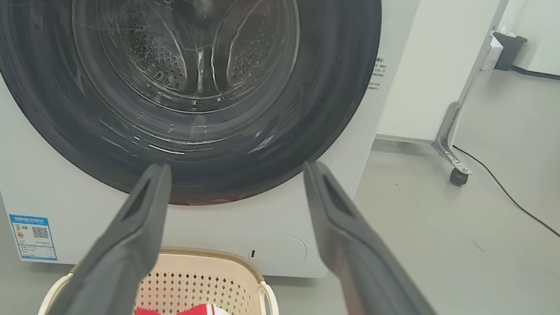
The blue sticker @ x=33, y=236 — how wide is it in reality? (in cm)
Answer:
approx. 6.2 cm
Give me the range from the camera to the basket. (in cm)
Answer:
approx. 51.8 cm
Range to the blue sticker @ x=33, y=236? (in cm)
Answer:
approx. 57.5 cm
